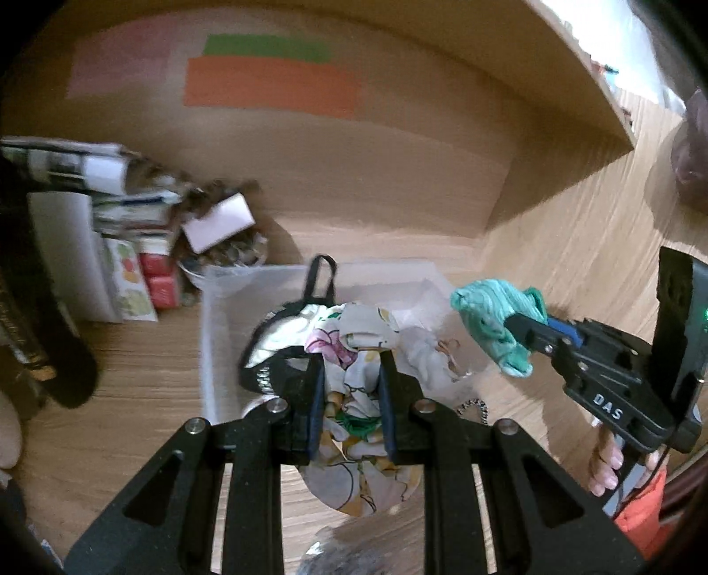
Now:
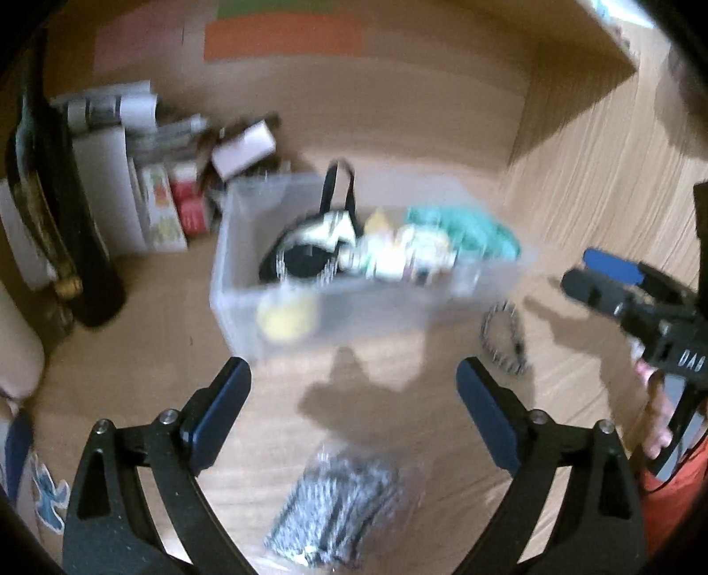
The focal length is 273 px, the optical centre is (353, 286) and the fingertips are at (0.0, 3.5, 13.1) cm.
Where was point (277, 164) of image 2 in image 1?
[252, 234]
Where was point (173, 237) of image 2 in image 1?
[143, 311]
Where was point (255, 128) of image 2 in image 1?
[232, 201]
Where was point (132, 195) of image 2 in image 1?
[99, 267]
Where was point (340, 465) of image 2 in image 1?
[333, 558]
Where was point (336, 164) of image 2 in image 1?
[319, 259]
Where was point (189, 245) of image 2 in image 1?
[160, 319]
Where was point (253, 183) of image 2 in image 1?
[230, 267]
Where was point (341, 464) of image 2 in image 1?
[333, 557]
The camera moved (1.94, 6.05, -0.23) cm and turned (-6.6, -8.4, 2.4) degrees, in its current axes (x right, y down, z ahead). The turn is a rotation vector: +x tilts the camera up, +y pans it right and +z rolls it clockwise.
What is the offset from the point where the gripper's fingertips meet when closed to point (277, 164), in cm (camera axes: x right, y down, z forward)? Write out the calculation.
Match in image 1: (252, 234)
Lens distortion: too large to triangulate
Depth by eye: about 29.4 cm
Right of the camera: about -9.1 cm
Down from the camera: about -14.6 cm
Offset = (right, down, depth) - fingertips = (-9.1, -14.6, 29.4) - (0.0, 3.5, 13.1) = (-9.1, -18.1, 16.3) cm
Between the fingers? no
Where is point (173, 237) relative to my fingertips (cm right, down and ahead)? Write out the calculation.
Match in image 1: (143, 311)
Lens distortion: too large to triangulate
Depth by eye: about 25.1 cm
Right of the camera: about -19.9 cm
Down from the camera: about -5.4 cm
Offset = (right, down, depth) - fingertips = (-19.9, -5.4, 25.1) - (0.0, 3.5, 13.1) = (-19.9, -8.9, 12.0) cm
Between the fingers? no
